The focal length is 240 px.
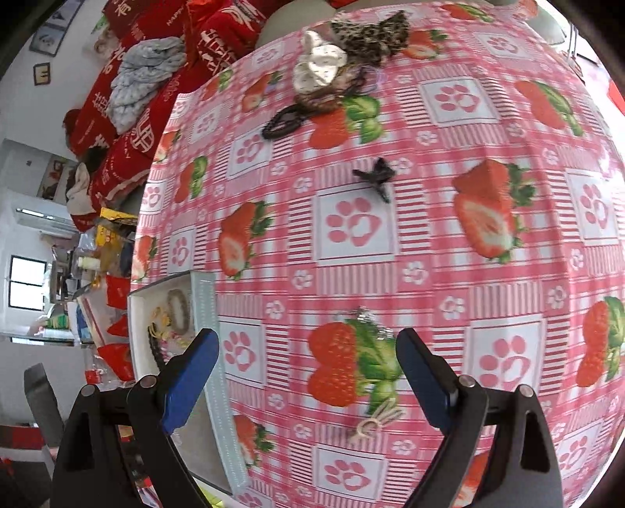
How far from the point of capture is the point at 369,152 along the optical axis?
0.205 metres

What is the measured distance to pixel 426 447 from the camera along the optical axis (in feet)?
0.464

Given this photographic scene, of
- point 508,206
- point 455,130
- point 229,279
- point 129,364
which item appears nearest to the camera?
point 508,206

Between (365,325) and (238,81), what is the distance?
46.9 centimetres

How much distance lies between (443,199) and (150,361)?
0.477 m

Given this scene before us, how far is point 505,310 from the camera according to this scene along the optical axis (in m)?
0.133

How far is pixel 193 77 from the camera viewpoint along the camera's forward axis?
2.362ft

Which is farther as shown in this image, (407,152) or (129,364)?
(129,364)

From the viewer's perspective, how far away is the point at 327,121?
9.15 inches

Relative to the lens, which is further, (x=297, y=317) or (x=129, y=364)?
(x=129, y=364)

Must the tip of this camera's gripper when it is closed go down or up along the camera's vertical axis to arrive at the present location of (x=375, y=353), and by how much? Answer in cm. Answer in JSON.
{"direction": "down", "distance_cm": 3.3}

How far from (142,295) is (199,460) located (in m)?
0.291

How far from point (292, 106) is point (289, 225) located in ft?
0.503

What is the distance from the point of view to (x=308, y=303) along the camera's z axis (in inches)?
8.42

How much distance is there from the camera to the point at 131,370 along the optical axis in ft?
1.570

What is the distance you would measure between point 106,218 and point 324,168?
68.0 cm

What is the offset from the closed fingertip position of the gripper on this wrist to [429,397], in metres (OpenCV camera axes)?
(0.045, 0.012, -0.058)

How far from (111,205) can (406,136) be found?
2.413 m

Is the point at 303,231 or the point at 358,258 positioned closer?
the point at 358,258

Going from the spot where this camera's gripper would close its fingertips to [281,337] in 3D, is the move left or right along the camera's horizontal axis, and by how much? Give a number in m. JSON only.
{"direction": "left", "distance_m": 0.025}

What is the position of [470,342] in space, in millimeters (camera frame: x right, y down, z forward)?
(124, 57, 144)

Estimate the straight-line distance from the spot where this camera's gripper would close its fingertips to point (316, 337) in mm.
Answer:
81

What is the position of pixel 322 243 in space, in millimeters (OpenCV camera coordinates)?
(14, -21, 215)

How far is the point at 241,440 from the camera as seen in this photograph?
0.757 feet

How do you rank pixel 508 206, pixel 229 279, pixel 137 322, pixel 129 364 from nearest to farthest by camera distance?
1. pixel 508 206
2. pixel 229 279
3. pixel 137 322
4. pixel 129 364

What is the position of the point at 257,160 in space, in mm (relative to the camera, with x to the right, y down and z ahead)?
(-61, -131, 271)

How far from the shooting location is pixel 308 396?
0.657 feet
